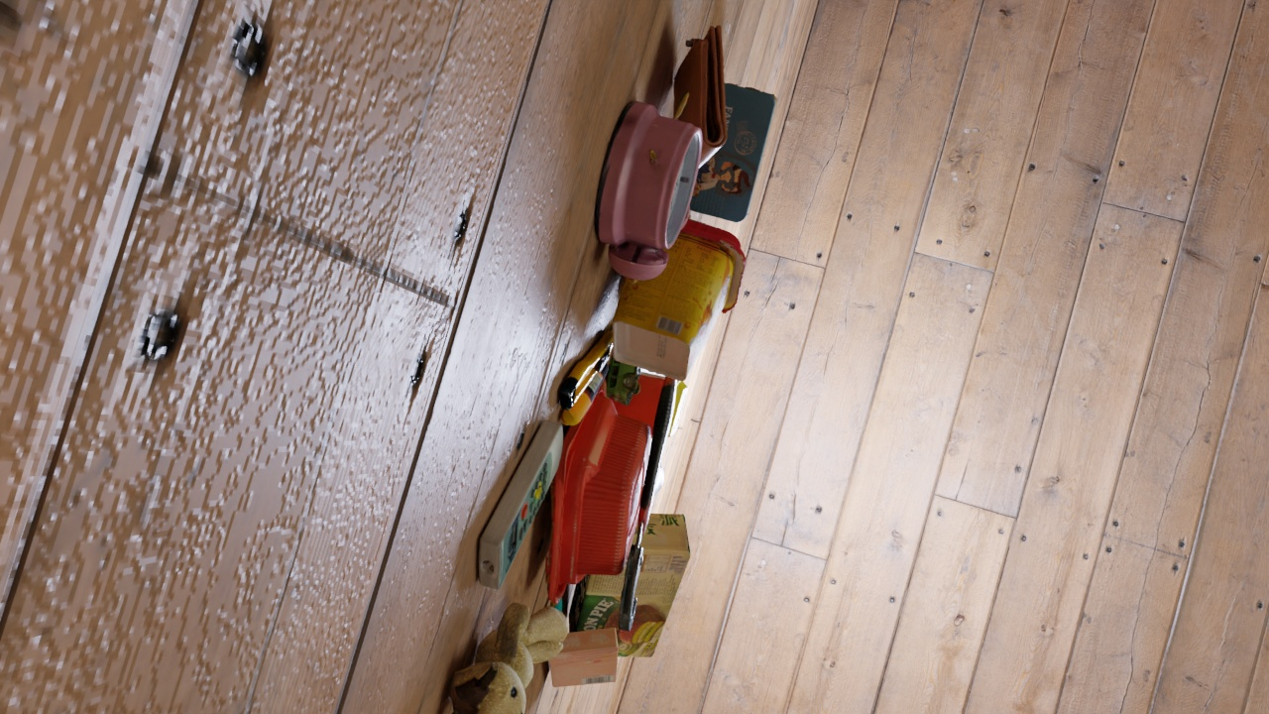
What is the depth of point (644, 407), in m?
1.023
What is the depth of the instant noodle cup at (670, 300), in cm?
86.5
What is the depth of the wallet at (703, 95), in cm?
82.4
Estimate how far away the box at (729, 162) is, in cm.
118.4
